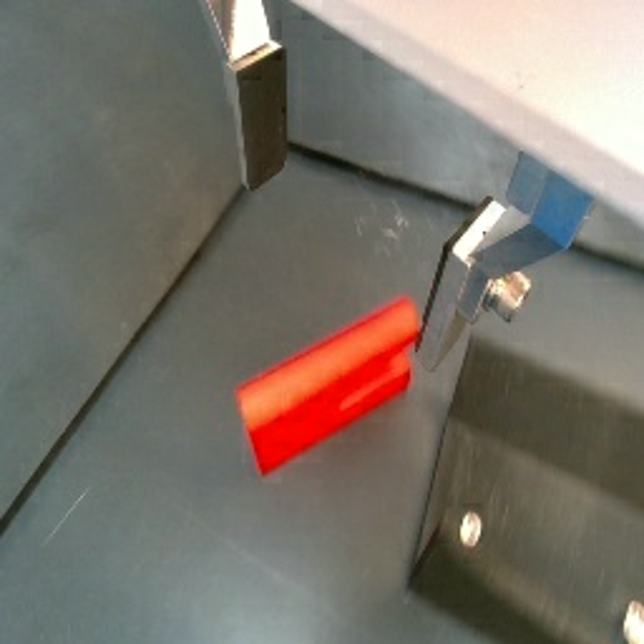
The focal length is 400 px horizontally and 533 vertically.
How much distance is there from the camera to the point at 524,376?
21.7 centimetres

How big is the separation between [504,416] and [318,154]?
0.237 meters

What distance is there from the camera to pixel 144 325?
28.3 centimetres

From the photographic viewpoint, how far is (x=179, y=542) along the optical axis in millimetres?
214

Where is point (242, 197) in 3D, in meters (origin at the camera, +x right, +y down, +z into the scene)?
(-0.063, -0.084, 0.346)

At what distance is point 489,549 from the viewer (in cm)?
20.0

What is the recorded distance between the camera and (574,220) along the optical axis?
8.8 cm

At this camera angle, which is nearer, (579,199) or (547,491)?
(579,199)

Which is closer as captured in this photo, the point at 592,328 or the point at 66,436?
the point at 66,436

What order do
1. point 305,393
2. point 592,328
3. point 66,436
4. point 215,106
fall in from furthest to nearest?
point 215,106 > point 592,328 > point 66,436 > point 305,393

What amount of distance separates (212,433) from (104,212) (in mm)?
135

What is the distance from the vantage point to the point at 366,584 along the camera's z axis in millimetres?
201

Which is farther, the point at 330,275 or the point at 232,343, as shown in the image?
the point at 330,275

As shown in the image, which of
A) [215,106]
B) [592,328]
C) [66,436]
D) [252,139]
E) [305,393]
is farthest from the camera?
[215,106]

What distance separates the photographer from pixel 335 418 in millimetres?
231

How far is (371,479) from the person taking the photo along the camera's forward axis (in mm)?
226

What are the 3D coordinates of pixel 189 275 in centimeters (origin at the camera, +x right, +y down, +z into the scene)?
(-9.6, -2.9, 30.5)

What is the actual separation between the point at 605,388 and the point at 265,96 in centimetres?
24.4

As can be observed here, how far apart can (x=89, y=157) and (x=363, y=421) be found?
22.3 centimetres

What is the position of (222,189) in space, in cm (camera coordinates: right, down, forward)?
(-7.7, -8.4, 32.8)

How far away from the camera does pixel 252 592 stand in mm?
201

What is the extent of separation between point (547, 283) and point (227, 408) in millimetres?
239

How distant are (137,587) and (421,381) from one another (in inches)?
7.31
